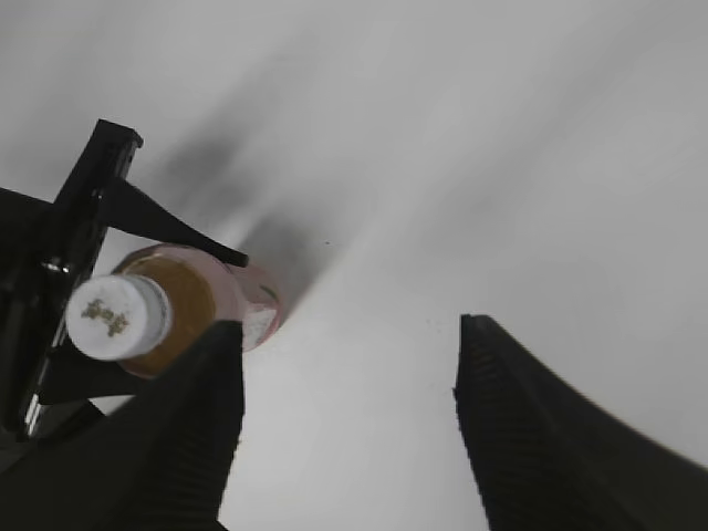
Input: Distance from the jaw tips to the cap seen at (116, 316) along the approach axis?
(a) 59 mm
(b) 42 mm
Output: a
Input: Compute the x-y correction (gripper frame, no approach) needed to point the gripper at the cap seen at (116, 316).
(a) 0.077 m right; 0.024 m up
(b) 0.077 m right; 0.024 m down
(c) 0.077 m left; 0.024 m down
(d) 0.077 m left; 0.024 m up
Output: c
